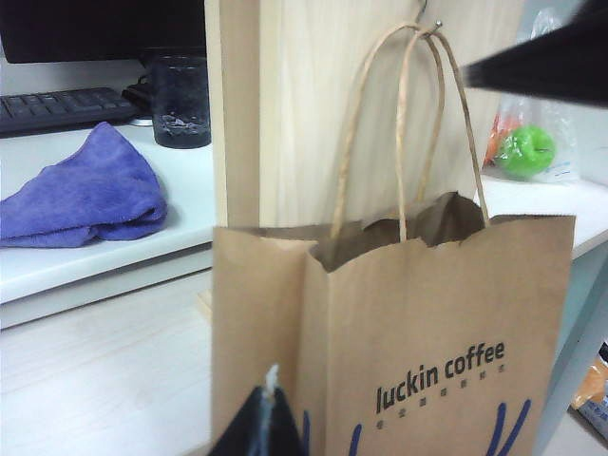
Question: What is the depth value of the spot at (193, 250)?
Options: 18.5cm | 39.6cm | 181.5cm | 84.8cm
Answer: 39.6cm

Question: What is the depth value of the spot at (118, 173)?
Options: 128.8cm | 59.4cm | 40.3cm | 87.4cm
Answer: 40.3cm

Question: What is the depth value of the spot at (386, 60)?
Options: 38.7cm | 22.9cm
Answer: 22.9cm

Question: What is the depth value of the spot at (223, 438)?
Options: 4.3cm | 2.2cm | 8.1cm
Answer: 8.1cm

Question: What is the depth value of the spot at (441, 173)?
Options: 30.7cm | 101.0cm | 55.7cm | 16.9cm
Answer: 30.7cm

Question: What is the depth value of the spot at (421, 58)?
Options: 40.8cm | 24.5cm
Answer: 24.5cm

